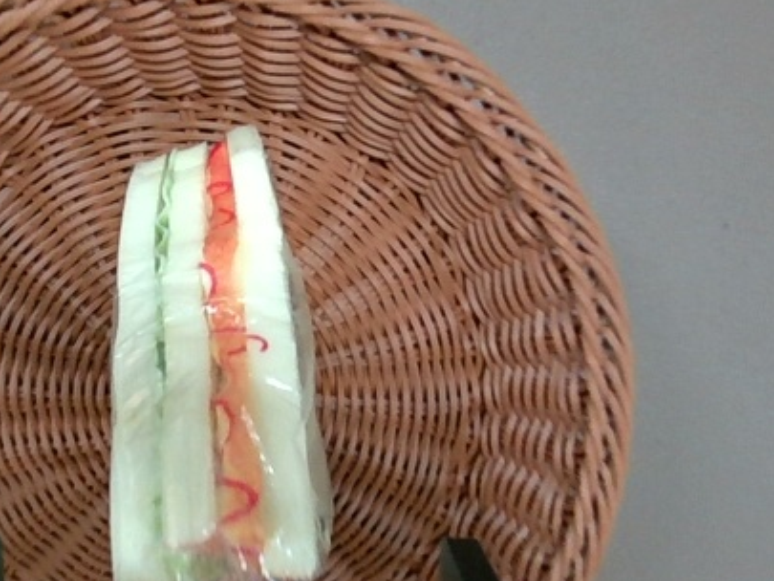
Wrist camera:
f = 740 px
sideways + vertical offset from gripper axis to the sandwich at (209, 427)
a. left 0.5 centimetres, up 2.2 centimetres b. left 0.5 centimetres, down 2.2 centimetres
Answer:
a
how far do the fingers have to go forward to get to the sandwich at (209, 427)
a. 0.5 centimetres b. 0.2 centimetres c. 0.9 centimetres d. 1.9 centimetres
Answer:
d
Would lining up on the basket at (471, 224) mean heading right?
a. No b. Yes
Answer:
b
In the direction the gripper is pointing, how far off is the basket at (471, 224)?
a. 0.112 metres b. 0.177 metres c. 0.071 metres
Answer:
a
